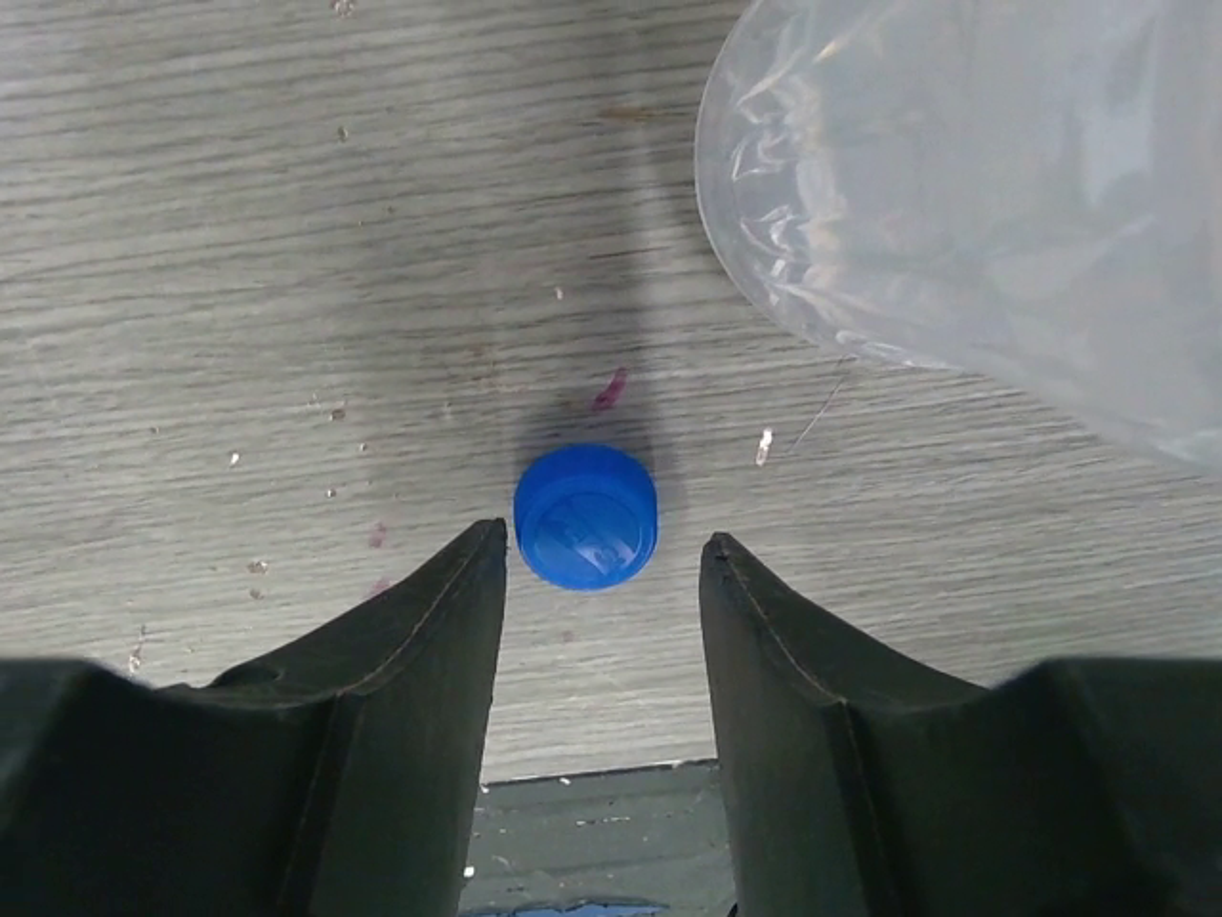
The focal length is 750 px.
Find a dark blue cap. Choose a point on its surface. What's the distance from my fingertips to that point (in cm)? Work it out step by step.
Where the fingertips would meet: pixel (599, 548), depth ~ 14.9 cm
Dark blue cap: pixel (587, 516), depth ~ 14.4 cm
Ahead = object depth - fingertip depth = 14.4 - 14.9 = -0.5 cm
Right of the fingertips ~ -0.2 cm
Down from the fingertips ~ -0.7 cm
Straight-line distance = sqrt(ahead**2 + right**2 + down**2) = sqrt((-0.5)**2 + (-0.2)**2 + (-0.7)**2) = 0.9 cm
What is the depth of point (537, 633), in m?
0.181
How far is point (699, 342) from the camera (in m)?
0.148
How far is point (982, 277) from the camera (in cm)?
14.3
